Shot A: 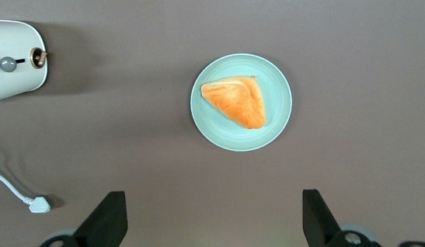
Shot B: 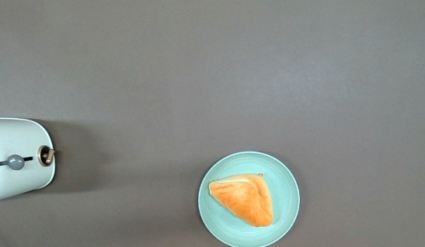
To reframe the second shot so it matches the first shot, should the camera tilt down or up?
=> Down.
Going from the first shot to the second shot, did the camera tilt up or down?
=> Up.
